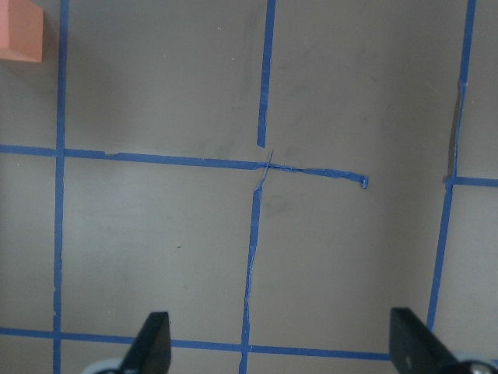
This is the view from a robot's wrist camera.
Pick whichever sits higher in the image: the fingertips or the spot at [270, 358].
the fingertips
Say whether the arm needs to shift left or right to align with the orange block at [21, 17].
left
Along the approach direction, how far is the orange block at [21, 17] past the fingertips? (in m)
0.250
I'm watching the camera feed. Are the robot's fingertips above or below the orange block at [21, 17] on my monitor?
below
